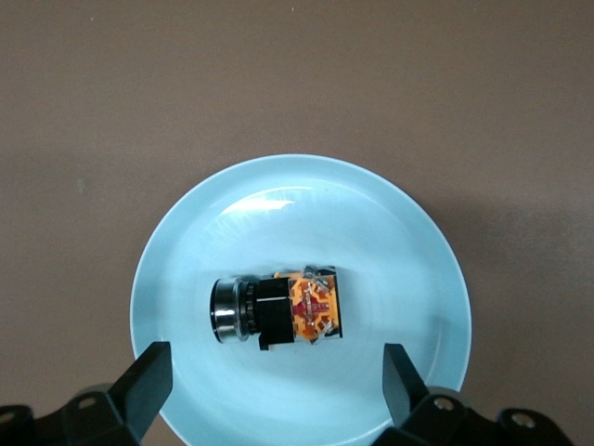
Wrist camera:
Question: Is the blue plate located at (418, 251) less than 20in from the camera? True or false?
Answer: true

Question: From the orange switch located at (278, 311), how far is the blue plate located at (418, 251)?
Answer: 3.2in

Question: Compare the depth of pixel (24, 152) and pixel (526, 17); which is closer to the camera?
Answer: pixel (526, 17)

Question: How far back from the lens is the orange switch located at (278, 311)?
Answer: 7.2in

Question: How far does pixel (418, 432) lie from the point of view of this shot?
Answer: 3.4in

